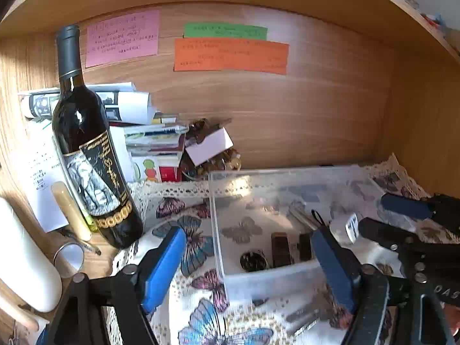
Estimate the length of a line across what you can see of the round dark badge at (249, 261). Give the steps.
Actual size ≈ 3.4 cm
Edge pixels: (239, 263), (266, 259)
Size in pixels = √((266 − 239)² + (263 − 259)²) = 27 px
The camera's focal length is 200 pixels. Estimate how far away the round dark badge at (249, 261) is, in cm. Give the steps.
Distance from the camera = focal length × actual size ÷ size in pixels = 200 × 3.4 ÷ 27 = 25.2 cm
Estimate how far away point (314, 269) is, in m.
0.163
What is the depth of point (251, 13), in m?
0.256
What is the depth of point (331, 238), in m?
0.098
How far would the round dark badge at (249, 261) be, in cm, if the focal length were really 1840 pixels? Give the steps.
Distance from the camera = focal length × actual size ÷ size in pixels = 1840 × 3.4 ÷ 27 = 231.7 cm
